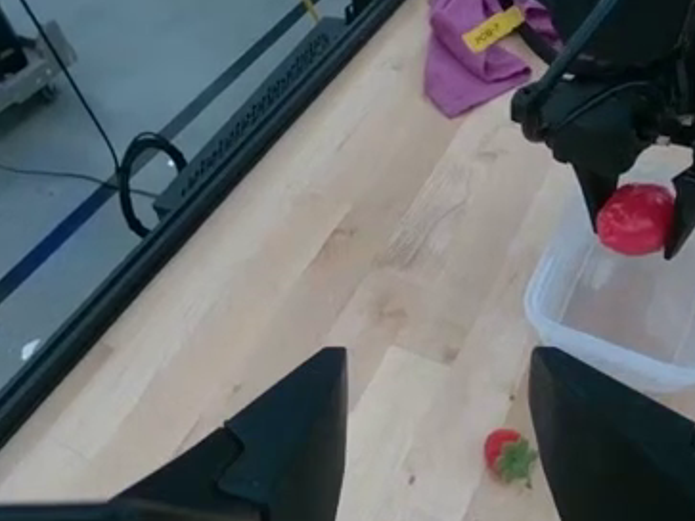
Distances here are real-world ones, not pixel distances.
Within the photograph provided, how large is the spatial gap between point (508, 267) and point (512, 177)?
0.100 meters

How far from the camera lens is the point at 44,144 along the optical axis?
216.2cm

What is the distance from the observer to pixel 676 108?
317 millimetres

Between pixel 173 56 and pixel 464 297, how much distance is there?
7.278ft

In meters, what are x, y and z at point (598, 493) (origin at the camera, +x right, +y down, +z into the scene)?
(0.033, 0.030, 0.078)

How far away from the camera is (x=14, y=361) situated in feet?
5.290

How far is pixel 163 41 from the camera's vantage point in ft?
8.113

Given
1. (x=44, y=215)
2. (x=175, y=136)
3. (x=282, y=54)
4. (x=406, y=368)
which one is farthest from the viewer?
(x=282, y=54)

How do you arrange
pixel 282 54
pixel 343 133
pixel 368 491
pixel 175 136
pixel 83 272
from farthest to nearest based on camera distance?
pixel 282 54
pixel 175 136
pixel 83 272
pixel 343 133
pixel 368 491

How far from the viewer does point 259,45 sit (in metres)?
2.359

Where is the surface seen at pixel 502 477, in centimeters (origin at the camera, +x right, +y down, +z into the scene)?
(9.3, 13.0, 36.2)

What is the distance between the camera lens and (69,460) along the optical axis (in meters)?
0.418

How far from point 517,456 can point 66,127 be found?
221.1cm

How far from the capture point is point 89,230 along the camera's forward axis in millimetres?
1865

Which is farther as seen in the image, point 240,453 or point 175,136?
point 175,136

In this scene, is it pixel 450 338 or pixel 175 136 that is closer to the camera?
pixel 450 338

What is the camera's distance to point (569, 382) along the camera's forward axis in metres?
0.088

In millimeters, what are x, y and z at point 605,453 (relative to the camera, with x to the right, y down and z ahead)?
(32, 24, 75)

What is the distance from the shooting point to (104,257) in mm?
1784

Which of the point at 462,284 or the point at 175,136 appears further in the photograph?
the point at 175,136

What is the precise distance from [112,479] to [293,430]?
0.380 metres

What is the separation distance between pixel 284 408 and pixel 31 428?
1.401 feet

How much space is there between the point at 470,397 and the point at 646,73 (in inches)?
8.66
